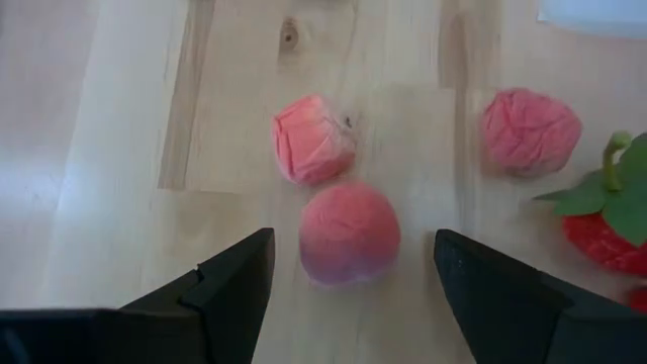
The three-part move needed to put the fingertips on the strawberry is 0.068 m to the right, 0.015 m up and 0.015 m back.
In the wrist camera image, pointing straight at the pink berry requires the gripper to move up.
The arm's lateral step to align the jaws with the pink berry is 0.003 m to the left.
